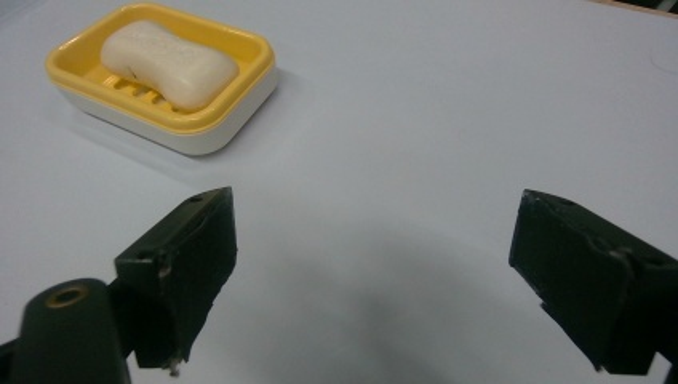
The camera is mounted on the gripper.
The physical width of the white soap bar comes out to 0.037 metres.
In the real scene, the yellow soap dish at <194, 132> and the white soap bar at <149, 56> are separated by 0.065 metres, point to point.
